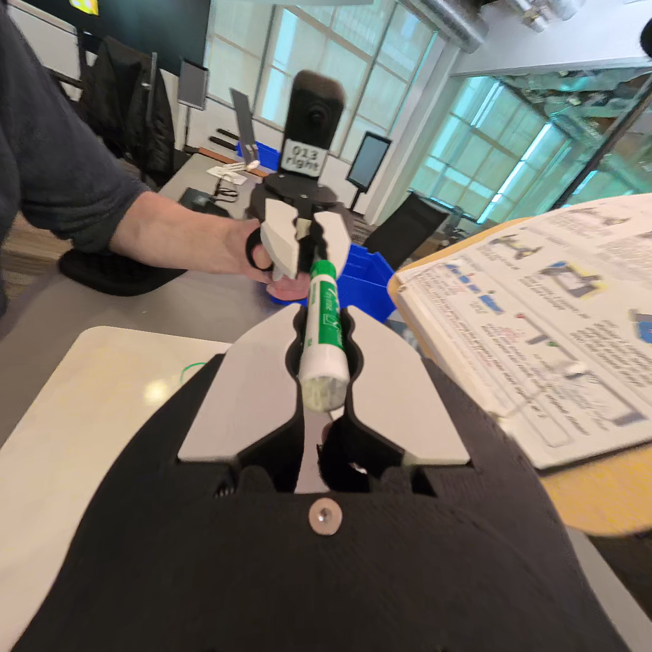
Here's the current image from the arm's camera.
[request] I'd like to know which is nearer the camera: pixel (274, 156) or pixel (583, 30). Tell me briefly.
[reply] For pixel (274, 156) versus pixel (583, 30), closer to the camera is pixel (274, 156).
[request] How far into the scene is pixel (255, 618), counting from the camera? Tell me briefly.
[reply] Pixel (255, 618) is at a depth of 0.04 m.
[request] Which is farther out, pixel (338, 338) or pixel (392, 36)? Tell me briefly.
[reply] Between pixel (338, 338) and pixel (392, 36), the more distant from the lens is pixel (392, 36).
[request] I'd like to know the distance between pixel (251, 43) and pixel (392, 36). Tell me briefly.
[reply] distance from pixel (251, 43) to pixel (392, 36) is roughly 2.02 m
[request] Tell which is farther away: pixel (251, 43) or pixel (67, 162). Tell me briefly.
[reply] Of the two, pixel (251, 43) and pixel (67, 162), the farther is pixel (251, 43).
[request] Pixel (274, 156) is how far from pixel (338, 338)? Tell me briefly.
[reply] Measured point to point, pixel (338, 338) and pixel (274, 156) are 2.16 m apart.
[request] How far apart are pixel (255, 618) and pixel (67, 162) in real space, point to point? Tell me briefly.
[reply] Measured point to point, pixel (255, 618) and pixel (67, 162) are 0.45 m apart.
